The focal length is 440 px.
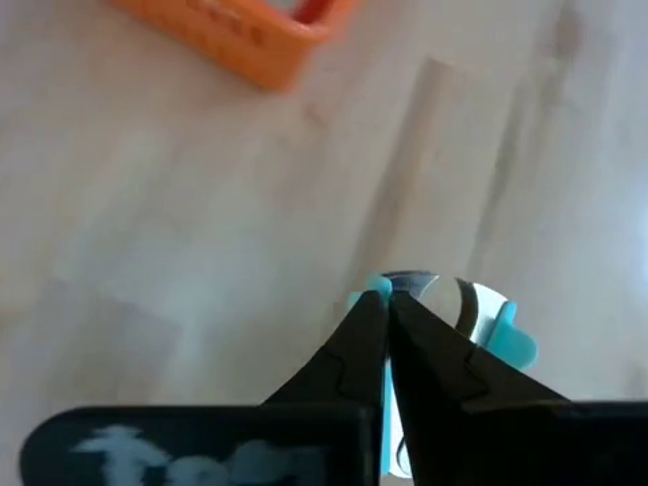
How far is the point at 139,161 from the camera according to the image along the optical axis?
150 millimetres

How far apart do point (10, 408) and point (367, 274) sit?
0.371 ft

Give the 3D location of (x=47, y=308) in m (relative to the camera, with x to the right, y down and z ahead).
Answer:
(-0.082, 0.020, 0.136)

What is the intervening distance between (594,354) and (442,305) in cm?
6.7

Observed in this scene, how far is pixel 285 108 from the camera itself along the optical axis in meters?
0.164

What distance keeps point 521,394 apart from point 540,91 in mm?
171

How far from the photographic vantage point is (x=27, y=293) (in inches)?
5.35

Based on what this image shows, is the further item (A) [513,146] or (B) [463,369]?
(A) [513,146]

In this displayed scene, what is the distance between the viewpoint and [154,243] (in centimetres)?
14.5

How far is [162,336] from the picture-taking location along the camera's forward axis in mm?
140

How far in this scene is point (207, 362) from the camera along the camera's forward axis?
141mm

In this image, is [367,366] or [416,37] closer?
[367,366]

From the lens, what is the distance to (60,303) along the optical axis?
137mm

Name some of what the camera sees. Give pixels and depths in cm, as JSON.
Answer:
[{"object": "teal wings", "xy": [513, 342], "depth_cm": 15.7}]

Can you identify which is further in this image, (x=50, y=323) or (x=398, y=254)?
(x=398, y=254)

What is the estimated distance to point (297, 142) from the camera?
162mm

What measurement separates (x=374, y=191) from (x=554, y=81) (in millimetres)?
104

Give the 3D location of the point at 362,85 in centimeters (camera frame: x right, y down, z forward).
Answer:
(1.5, -6.2, 17.2)
